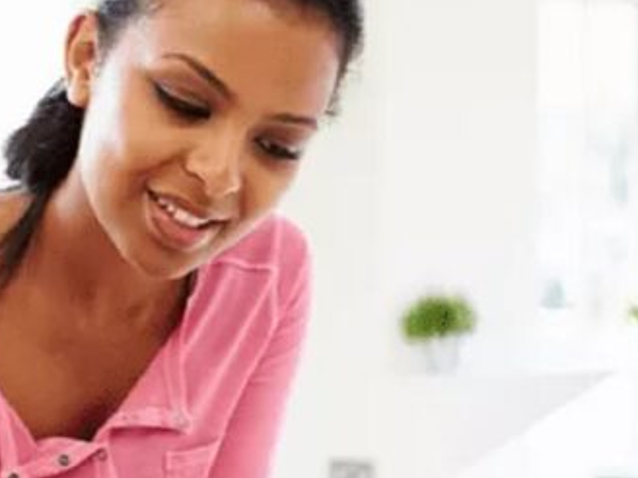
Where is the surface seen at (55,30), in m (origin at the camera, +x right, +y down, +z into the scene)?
(-0.64, -0.51, 3.67)

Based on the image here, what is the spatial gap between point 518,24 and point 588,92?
1.58 feet

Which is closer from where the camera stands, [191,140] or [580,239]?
[191,140]

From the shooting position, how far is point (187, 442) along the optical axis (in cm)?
134

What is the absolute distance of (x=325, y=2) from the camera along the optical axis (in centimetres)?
124

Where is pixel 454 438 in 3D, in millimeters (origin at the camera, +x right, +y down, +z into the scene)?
(451, 666, 5042)

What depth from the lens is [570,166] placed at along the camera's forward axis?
18.4 feet

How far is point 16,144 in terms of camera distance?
57.5 inches

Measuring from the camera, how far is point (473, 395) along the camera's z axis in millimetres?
5059

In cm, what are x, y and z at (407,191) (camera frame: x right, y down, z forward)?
(30, -16, 521)

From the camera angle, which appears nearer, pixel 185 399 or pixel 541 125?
pixel 185 399

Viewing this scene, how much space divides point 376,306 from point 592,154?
1.20 m

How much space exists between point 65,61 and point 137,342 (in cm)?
27

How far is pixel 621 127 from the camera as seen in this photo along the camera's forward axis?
18.8ft

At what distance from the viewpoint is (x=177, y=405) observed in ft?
4.36

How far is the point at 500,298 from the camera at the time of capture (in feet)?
17.6

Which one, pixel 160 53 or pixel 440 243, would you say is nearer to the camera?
pixel 160 53

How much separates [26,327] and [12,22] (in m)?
2.53

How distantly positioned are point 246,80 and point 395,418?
154 inches

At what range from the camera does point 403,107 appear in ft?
17.1

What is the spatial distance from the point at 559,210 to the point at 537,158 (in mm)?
276
